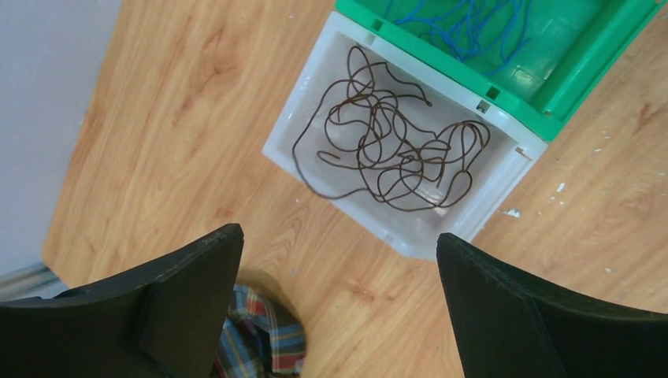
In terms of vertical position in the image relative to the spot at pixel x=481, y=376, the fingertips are further up.
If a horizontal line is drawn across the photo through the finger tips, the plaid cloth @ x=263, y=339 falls below it.
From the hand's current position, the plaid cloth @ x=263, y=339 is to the left.
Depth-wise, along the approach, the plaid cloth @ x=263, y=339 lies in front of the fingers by 0.04 meters.
